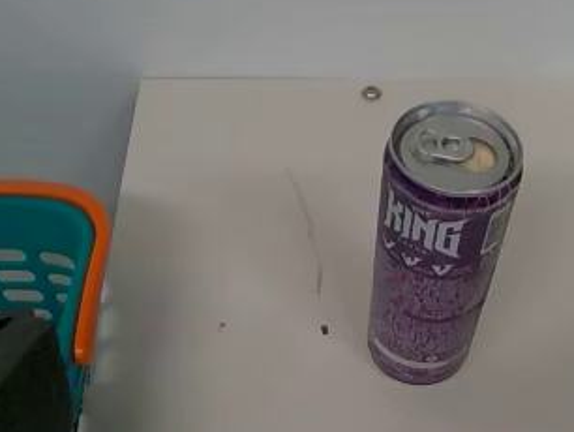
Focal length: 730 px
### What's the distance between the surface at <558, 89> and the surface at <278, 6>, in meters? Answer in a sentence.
The distance from the surface at <558, 89> to the surface at <278, 6> is 0.217 meters.

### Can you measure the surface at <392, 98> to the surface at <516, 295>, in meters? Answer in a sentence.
The direct distance between the surface at <392, 98> and the surface at <516, 295> works out to 0.185 meters.

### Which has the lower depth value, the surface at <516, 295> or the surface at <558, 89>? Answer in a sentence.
Comparing how far the surface at <516, 295> and the surface at <558, 89> are from the camera, the nearer is the surface at <516, 295>.

